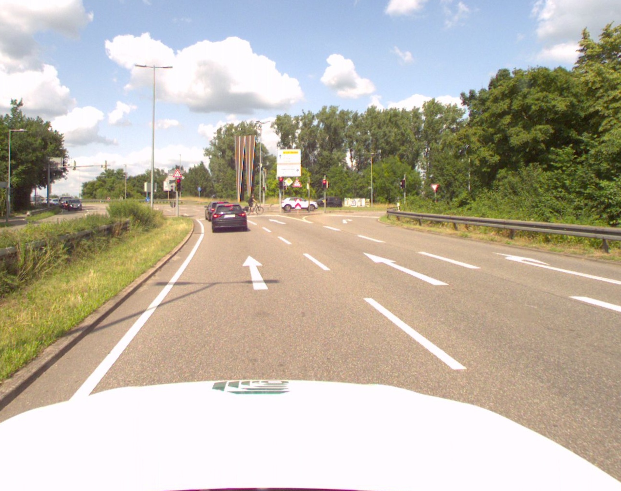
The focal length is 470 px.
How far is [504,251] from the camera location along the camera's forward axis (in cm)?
1431

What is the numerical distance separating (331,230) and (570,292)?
15.0 meters

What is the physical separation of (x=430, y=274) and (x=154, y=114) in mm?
24147

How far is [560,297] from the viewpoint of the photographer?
7817 millimetres

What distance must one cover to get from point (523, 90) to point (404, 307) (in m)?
30.1

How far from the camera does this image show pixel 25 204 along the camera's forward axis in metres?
57.0

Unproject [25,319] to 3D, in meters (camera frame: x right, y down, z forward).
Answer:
(-3.38, 0.86, 5.20)

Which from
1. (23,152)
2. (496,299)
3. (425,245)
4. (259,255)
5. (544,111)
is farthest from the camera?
(23,152)

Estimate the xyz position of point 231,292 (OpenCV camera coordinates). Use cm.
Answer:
(-137, 76, 780)

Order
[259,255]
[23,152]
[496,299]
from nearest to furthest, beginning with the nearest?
[496,299], [259,255], [23,152]

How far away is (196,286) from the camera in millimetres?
8305

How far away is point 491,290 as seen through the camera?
27.1 ft

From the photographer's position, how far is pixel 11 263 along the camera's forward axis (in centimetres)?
691

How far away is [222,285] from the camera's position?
836 cm

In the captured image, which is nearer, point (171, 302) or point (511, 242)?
point (171, 302)

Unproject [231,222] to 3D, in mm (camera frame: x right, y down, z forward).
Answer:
(-3887, -1089, 21922)

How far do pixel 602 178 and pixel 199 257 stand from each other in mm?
15203

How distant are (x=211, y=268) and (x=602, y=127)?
91.7 ft

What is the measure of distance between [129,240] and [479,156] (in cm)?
2641

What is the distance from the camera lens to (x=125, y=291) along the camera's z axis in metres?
7.26

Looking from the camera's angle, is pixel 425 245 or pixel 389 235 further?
pixel 389 235

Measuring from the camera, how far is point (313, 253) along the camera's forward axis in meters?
13.2

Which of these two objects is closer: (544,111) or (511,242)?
(511,242)
